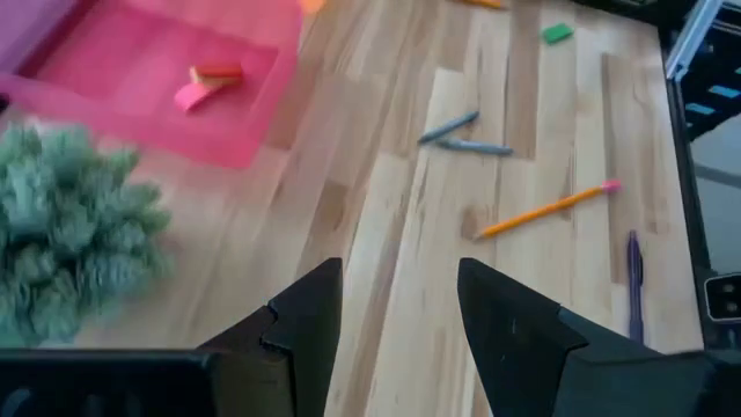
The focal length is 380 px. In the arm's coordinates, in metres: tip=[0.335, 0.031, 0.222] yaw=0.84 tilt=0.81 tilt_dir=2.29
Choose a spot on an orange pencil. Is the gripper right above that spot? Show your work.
Orange pencil: at (610, 185)
Spot straight below the gripper: (351, 353)
Gap right in the image ≈ 0.288 m
Gap up in the image ≈ 0.178 m
Image right, in the arm's axes = (cos(yaw), sin(yaw)) = (cos(0.84), sin(0.84)) = (0.667, 0.745)
Image up, in the arm's axes = (-sin(yaw), cos(yaw)) = (-0.745, 0.667)
Move = gap right * image right + gap up * image up = 0.288 * (0.667, 0.745) + 0.178 * (-0.745, 0.667) = (0.059, 0.333) m
Target = tip + move = (0.335, 0.031) + (0.059, 0.333) = (0.394, 0.364) m
Distance to move = sqrt(0.059^2 + 0.333^2) = 0.338 m
Lined up (within 0.02 m)? 0.338 >= 0.02, so no
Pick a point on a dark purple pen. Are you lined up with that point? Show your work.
Dark purple pen: at (633, 249)
Spot straight below the gripper: (351, 353)
Gap right in the image ≈ 0.300 m
Gap up in the image ≈ 0.105 m
Image right, in the arm's axes = (cos(yaw), sin(yaw)) = (cos(0.84), sin(0.84)) = (0.667, 0.745)
Image up, in the arm's axes = (-sin(yaw), cos(yaw)) = (-0.745, 0.667)
Move = gap right * image right + gap up * image up = 0.300 * (0.667, 0.745) + 0.105 * (-0.745, 0.667) = (0.122, 0.294) m
Target = tip + move = (0.335, 0.031) + (0.122, 0.294) = (0.457, 0.325) m
Distance to move = sqrt(0.122^2 + 0.294^2) = 0.318 m
Lined up (within 0.02 m)? 0.318 >= 0.02, so no
